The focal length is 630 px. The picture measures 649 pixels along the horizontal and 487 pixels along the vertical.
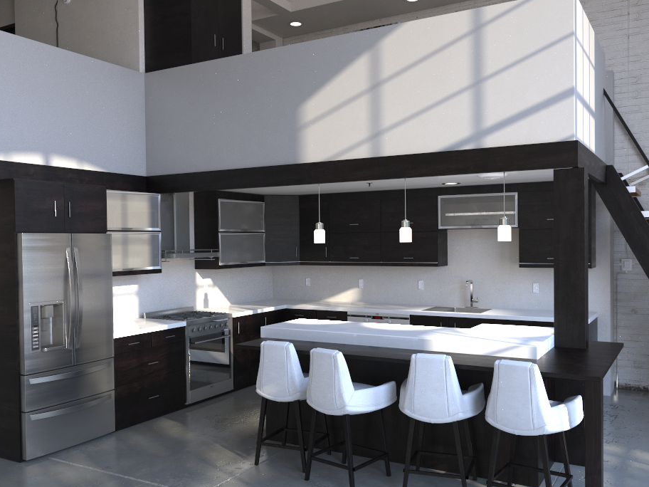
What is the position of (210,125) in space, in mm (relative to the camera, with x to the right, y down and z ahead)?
(-1136, -1178, 6359)

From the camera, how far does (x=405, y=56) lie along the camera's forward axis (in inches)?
208

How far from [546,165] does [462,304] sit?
9.99 ft

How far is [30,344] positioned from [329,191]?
3973 mm

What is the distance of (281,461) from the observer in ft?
15.8

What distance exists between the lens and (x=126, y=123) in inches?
260

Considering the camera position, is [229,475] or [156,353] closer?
[229,475]

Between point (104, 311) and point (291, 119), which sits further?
point (291, 119)

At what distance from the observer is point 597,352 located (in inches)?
174

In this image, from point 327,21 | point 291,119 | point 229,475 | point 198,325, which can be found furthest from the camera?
point 327,21

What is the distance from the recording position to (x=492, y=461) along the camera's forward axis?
3870 mm

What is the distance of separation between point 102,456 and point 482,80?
13.8 ft

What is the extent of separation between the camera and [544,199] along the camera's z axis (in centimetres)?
664

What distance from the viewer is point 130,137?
664 centimetres

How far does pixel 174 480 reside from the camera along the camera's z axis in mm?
4454

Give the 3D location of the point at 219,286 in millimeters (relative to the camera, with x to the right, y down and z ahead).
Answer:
(-1304, 536, 7858)

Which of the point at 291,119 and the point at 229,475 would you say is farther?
the point at 291,119

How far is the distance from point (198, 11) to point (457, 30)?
2.94 metres

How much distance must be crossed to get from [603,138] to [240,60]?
3623mm

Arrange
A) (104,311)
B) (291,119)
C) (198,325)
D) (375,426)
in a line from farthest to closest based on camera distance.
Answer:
(198,325) → (291,119) → (104,311) → (375,426)

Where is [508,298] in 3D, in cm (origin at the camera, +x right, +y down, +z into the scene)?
(210, 63, 717)

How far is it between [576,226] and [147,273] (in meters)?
4.06

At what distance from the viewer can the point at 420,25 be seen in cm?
522
